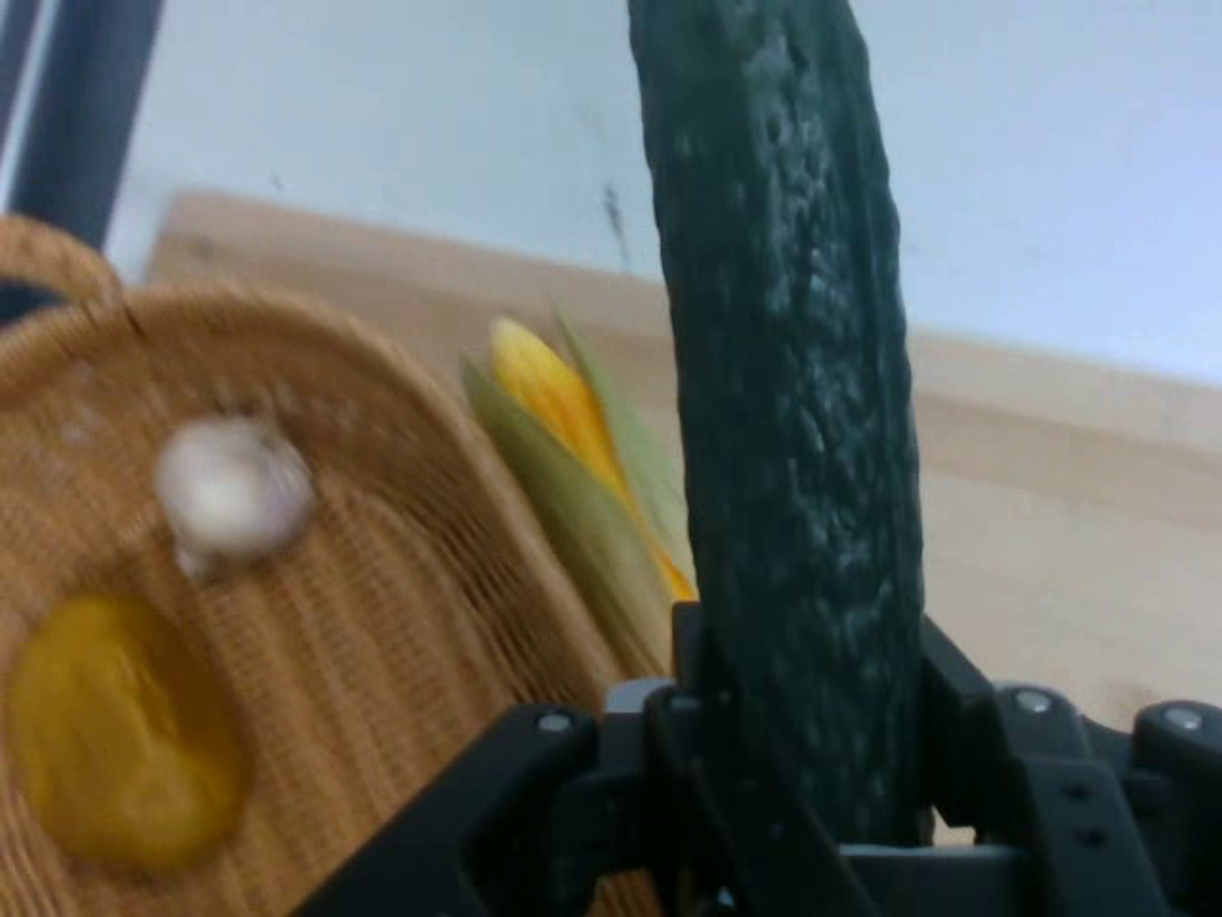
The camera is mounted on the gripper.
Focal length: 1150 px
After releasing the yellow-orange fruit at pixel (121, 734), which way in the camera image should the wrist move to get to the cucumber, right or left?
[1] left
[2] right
2

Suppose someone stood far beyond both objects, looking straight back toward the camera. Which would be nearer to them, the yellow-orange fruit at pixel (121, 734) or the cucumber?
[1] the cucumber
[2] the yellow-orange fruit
2

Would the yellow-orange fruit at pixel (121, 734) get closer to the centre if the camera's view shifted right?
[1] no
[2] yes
1

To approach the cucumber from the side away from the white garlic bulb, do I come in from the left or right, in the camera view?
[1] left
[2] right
2

